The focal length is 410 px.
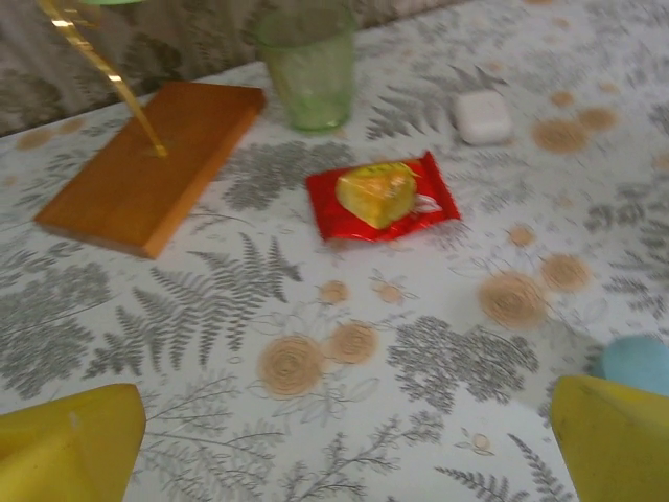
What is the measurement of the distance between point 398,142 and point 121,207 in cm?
24.4

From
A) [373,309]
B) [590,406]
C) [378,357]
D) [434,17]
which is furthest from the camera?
[434,17]

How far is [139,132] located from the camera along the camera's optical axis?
0.398 m

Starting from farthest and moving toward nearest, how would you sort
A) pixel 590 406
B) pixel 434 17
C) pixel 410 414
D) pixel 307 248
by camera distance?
pixel 434 17
pixel 307 248
pixel 410 414
pixel 590 406

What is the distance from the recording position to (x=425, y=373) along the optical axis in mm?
240

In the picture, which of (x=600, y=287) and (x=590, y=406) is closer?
(x=590, y=406)

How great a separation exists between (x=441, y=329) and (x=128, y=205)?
0.268 m

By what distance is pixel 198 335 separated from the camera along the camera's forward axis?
275 mm

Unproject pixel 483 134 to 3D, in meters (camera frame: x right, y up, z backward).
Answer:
(0.122, 0.098, -0.340)

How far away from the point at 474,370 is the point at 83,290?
0.946 feet

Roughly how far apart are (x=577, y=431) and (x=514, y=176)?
0.278 metres

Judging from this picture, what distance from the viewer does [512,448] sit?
0.693ft

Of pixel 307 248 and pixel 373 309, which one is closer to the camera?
pixel 373 309

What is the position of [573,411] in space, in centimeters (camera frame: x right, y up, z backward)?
(4.9, -3.3, -8.4)

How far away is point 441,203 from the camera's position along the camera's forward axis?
29.6 cm

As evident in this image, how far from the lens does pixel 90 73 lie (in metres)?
0.458

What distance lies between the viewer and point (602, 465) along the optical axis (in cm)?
7.5

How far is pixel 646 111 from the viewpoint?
35.2 cm

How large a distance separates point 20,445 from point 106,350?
0.240 m

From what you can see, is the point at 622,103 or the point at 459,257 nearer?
the point at 459,257

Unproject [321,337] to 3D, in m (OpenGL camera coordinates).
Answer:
(-0.011, -0.055, -0.262)

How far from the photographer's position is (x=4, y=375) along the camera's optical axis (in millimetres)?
275

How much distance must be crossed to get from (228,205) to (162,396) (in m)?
0.161
